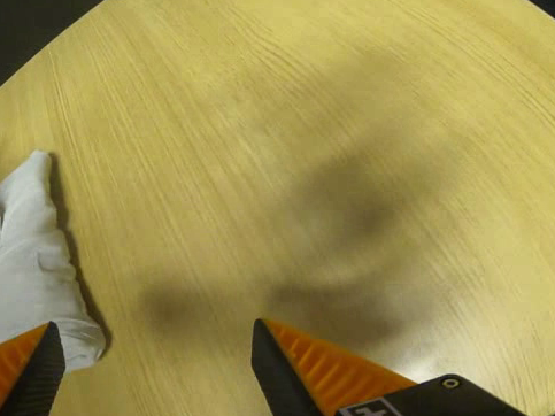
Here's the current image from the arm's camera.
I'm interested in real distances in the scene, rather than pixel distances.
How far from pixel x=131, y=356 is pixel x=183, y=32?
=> 33.2 cm
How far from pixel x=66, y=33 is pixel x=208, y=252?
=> 41.4 cm
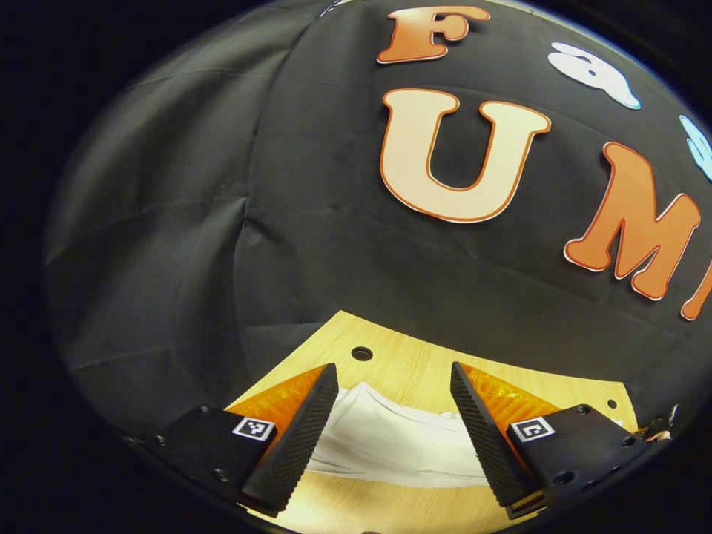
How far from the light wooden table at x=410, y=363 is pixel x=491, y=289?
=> 29.2 cm
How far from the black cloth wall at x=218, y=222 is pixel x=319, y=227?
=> 26.2 cm
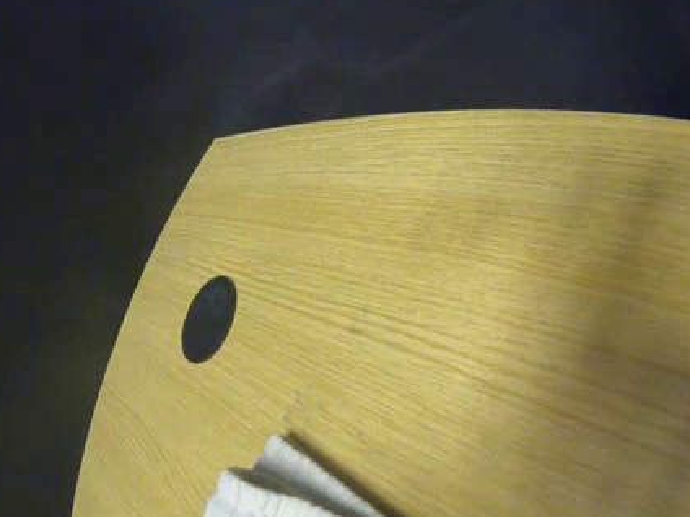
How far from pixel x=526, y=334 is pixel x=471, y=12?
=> 39.8 cm
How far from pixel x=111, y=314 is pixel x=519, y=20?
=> 45.1 cm
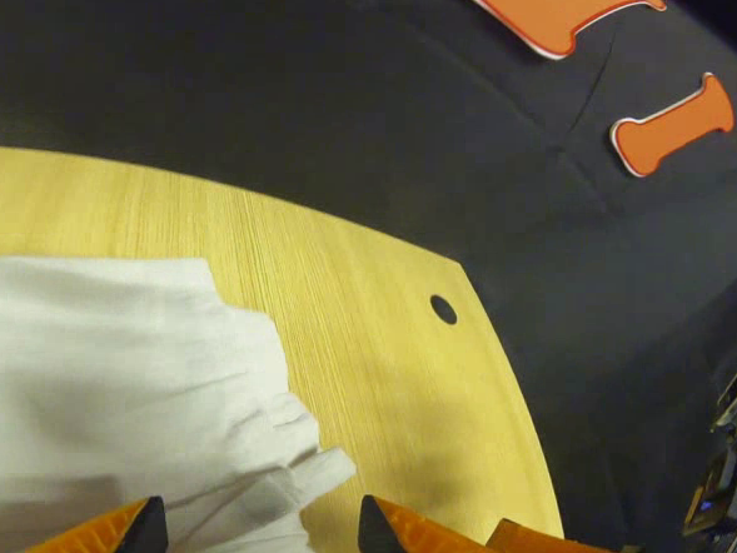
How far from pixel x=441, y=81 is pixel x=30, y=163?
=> 44.8 cm
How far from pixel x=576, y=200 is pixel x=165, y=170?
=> 60.1 cm
